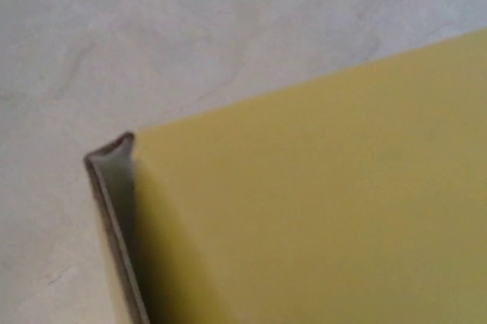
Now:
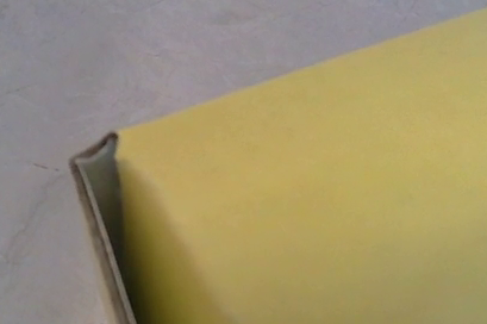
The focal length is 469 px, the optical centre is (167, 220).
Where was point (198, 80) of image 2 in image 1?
out of view
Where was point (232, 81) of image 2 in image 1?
out of view
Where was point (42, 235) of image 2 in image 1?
out of view
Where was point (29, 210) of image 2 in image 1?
out of view
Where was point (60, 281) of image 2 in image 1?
[8, 227]
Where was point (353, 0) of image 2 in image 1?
out of view
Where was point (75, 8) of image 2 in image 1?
out of view
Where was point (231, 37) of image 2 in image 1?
out of view
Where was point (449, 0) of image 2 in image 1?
out of view
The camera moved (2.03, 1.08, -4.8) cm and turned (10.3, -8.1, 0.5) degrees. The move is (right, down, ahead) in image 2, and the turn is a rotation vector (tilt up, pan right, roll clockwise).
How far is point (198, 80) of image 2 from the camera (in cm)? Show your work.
Match in image 1: out of view, so can't triangulate
Depth ≈ 36.0 cm
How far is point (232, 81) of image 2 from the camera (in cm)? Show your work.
Match in image 1: out of view, so can't triangulate
Depth ≈ 36.6 cm
